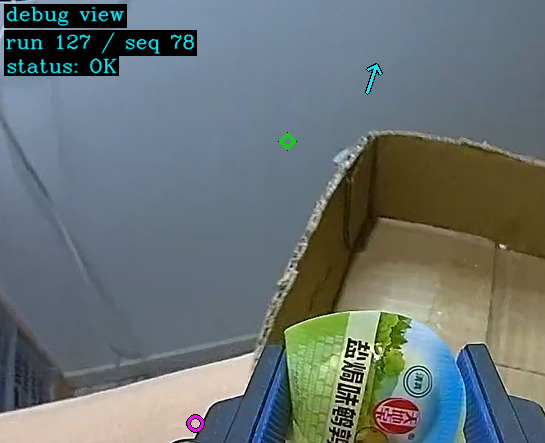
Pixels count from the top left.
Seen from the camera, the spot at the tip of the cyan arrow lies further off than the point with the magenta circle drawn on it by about 362 mm.
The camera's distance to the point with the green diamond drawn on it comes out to 630 mm.
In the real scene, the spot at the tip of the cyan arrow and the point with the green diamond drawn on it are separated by 145 mm, point to point.
